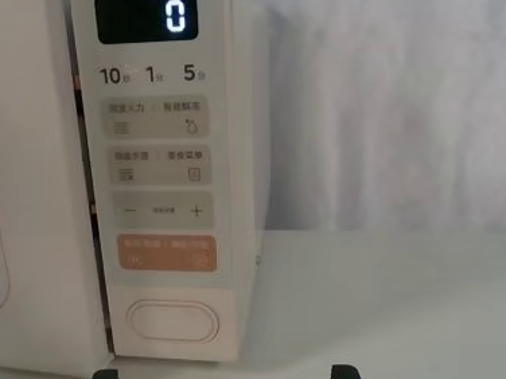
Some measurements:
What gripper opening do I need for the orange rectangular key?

2.2 cm

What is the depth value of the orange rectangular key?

30.8 cm

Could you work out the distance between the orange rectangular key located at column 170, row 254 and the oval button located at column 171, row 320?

4.5 cm

